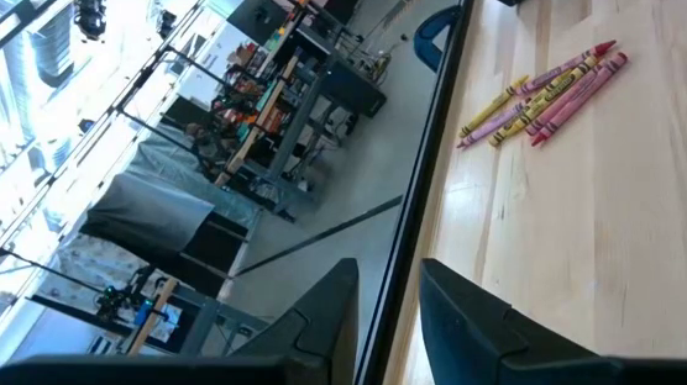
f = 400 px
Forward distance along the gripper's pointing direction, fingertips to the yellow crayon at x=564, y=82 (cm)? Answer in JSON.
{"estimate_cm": 26.8}
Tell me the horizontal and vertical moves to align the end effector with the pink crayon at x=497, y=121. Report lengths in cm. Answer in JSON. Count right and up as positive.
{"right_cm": 13.3, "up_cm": 0.1}
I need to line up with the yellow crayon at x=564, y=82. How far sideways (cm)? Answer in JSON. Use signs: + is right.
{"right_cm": 17.0}
